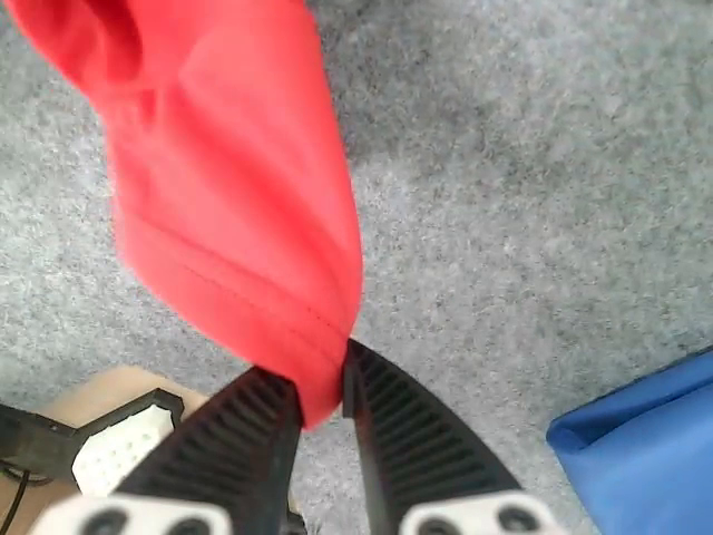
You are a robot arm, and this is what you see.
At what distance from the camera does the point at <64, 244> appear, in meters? 0.22
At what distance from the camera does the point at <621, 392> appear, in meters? 0.23
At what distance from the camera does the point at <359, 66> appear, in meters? 0.18
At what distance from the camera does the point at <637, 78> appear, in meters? 0.18
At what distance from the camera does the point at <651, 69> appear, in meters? 0.18
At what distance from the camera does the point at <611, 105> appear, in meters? 0.18
